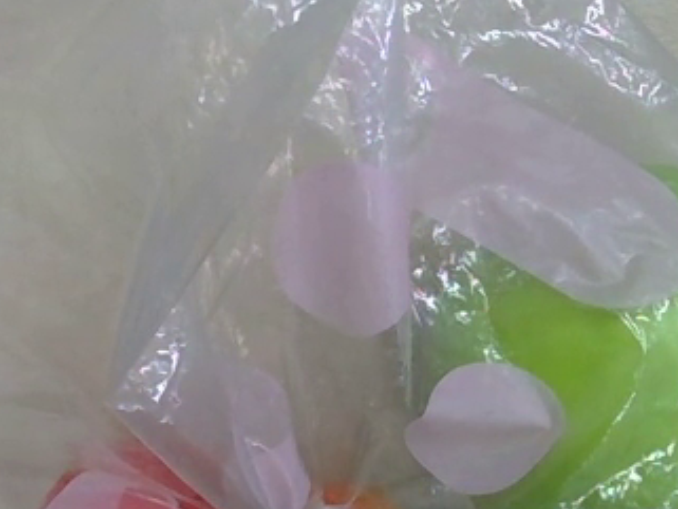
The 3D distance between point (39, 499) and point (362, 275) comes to 4.0 inches.
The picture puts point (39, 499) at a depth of 7.7 inches.
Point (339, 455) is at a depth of 5.7 inches.
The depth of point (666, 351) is 5.3 inches.
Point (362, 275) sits 5.6 inches from the camera.
